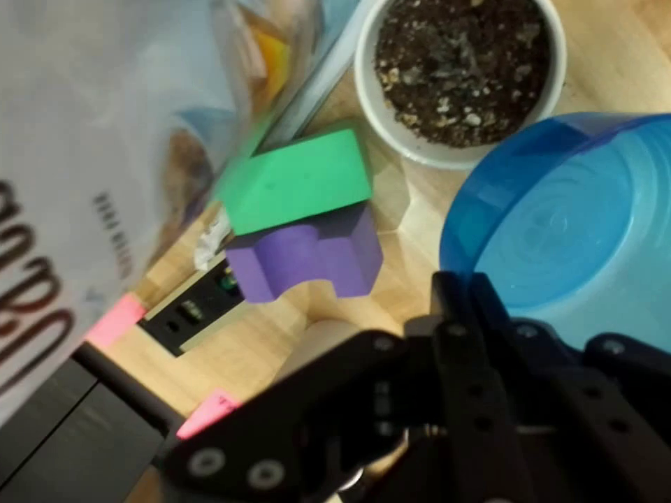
**Camera distance of the spot at pixel (x=119, y=40)?**
0.119 metres or so.

**What is the distance between the camera and the translucent blue bowl at (x=573, y=223)?**
Roughly 0.197 metres from the viewpoint.

**which one closer to camera, the spot at pixel (x=637, y=336) or the purple arch block at (x=304, y=255)?**
That would be the spot at pixel (x=637, y=336).

**How far is the green block at (x=301, y=181) from me, looking through this camera?**
I'd estimate 0.257 metres.

**How much distance separates the camera from the spot at pixel (x=280, y=71)?**
Around 0.184 metres.

**Depth estimate for the spot at pixel (x=220, y=340), please.**
It's about 0.417 metres away.

